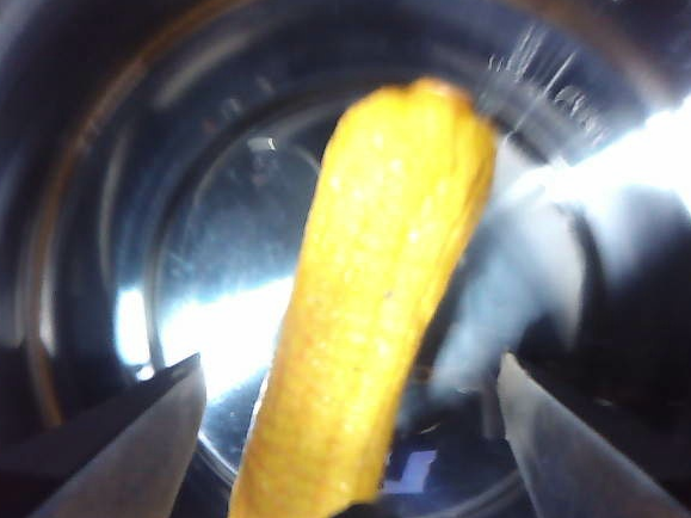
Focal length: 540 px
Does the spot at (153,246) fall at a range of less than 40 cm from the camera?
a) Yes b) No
a) Yes
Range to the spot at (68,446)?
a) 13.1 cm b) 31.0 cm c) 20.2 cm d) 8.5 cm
d) 8.5 cm
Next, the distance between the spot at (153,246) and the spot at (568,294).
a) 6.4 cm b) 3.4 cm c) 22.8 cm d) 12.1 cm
d) 12.1 cm
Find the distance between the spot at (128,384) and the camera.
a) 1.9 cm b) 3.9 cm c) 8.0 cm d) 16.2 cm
d) 16.2 cm
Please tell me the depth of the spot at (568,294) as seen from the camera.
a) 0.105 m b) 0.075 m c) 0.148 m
c) 0.148 m
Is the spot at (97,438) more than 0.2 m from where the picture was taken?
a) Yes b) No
b) No
